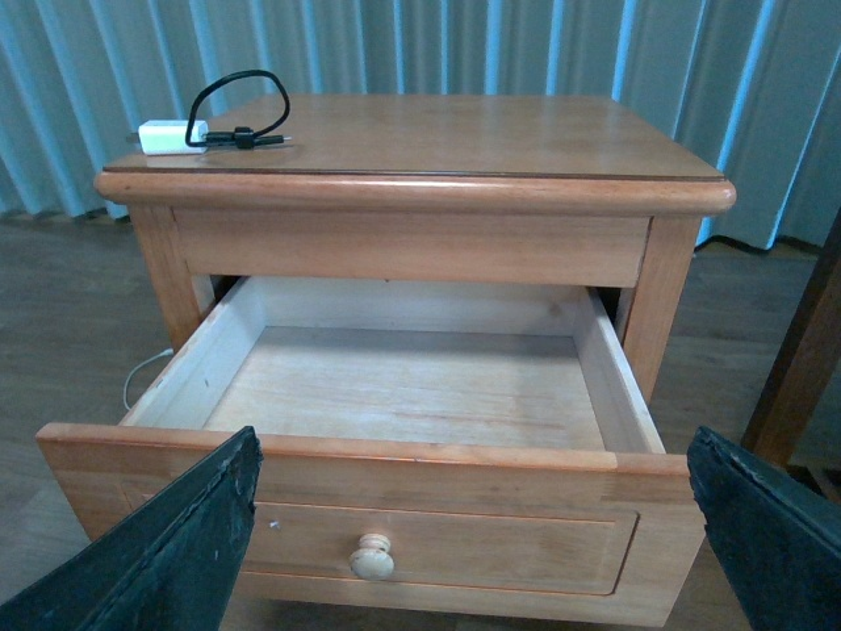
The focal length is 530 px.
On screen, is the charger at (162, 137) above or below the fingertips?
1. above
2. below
1

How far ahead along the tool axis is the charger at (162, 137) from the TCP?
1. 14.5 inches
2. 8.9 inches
1

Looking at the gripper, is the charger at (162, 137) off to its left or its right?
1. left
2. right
1

